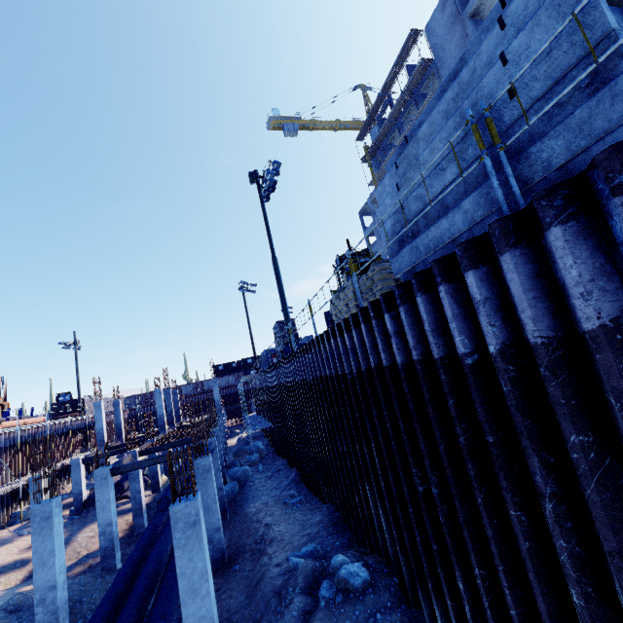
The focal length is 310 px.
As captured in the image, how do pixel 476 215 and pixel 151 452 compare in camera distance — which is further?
pixel 151 452

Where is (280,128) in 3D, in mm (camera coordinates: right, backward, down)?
(-6109, -62062, -36365)

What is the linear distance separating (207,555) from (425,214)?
8.53 m

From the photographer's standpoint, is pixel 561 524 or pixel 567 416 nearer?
pixel 567 416

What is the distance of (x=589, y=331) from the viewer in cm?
249

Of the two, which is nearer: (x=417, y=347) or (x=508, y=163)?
(x=508, y=163)

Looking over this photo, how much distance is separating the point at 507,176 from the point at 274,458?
24477mm

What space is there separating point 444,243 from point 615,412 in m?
2.96

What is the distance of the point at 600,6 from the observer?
8.68ft

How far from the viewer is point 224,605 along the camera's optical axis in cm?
877

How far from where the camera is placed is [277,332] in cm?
2038

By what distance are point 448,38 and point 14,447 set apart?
179 ft

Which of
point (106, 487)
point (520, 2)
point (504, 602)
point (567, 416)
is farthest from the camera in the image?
point (106, 487)

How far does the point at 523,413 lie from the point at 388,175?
180 inches

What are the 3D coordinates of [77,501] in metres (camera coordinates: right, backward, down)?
(-16.68, -22.19, 13.56)

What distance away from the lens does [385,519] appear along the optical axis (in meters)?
6.91

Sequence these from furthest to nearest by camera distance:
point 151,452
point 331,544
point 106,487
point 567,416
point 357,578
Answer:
point 151,452 > point 106,487 > point 331,544 > point 357,578 > point 567,416

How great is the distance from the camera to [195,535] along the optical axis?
6.84 metres

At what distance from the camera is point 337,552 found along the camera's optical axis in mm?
8648

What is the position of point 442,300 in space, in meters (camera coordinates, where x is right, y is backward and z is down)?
(1.69, -4.03, -0.14)

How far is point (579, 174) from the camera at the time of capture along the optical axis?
251 cm

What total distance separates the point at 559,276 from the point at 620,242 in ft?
1.58

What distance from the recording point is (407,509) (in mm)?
6031
